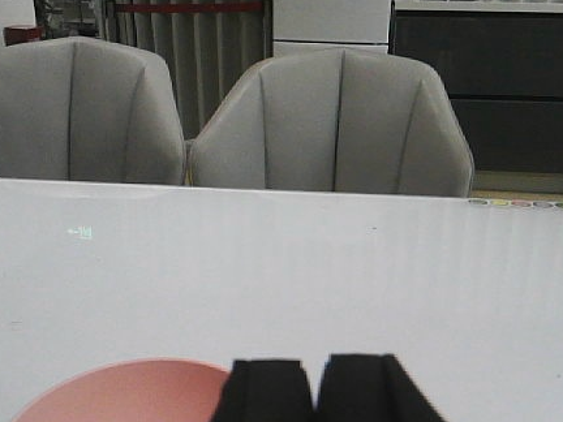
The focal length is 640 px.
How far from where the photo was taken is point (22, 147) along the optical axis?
47.62 inches

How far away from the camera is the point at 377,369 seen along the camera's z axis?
4.32 inches

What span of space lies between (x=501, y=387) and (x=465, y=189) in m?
0.595

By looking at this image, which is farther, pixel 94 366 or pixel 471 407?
pixel 94 366

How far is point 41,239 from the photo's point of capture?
28.61 inches

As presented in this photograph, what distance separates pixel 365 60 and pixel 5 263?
2.438ft

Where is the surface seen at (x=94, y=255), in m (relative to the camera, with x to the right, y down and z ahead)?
(-0.197, 0.048, 0.684)

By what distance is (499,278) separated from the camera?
63.6cm

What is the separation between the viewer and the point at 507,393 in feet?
1.494

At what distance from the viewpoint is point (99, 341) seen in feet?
1.707

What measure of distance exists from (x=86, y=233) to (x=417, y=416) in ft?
2.287

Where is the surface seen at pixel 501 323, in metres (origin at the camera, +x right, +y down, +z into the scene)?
(0.191, 0.098, 0.552)

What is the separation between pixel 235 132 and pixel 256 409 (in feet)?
3.451

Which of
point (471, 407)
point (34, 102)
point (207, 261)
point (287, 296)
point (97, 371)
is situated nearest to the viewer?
point (97, 371)

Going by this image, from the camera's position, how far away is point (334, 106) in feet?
3.865

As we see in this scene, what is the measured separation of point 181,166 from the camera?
1099 millimetres

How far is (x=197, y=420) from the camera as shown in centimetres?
37.9

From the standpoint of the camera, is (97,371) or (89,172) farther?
(89,172)

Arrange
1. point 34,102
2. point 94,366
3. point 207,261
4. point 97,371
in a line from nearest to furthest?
point 97,371, point 94,366, point 207,261, point 34,102

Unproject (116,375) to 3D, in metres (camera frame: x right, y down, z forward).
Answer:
(-0.096, 0.096, 0.376)

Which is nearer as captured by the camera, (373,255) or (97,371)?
(97,371)

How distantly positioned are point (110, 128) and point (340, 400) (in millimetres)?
1151

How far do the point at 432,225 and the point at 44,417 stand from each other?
0.532m
